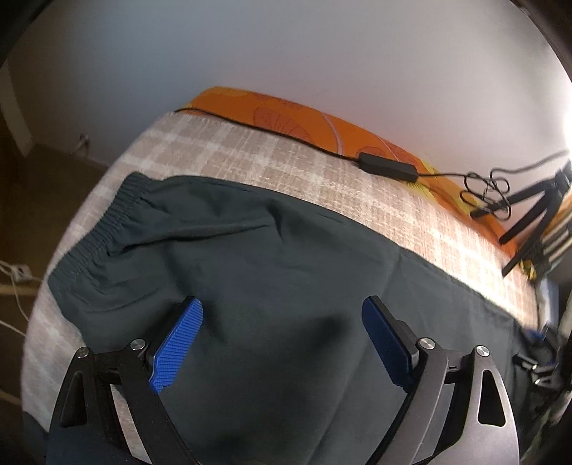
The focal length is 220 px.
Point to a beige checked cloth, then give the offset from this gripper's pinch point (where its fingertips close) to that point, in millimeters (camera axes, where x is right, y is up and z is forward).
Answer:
[322,172], offset (34, 91, 53)

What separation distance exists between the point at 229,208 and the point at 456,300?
0.205m

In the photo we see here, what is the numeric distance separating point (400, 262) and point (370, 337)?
7.7 cm

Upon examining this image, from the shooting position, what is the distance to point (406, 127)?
0.724 feet

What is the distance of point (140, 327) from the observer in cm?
9.1

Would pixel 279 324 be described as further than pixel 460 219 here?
No

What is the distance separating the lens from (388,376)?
10.7 centimetres

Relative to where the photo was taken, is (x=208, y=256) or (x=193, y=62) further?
(x=193, y=62)

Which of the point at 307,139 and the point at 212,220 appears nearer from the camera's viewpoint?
the point at 212,220

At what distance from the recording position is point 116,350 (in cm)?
8.1

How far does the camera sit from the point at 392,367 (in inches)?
2.74

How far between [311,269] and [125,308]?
0.367 feet

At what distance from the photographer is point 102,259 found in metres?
0.099

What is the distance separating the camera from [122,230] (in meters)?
0.110

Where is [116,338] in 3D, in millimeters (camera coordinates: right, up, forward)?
(-90, -55, 84)

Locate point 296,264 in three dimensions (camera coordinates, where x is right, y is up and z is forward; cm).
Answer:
(0.8, -1.6, 13.1)

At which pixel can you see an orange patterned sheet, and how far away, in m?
(315, 122), 0.226 m

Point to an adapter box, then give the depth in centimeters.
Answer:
(388, 166), 19.4 centimeters

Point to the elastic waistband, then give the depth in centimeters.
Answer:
[104, 229], 10.7 centimeters

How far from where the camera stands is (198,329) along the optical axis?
0.332 feet

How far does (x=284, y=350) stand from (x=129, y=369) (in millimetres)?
78
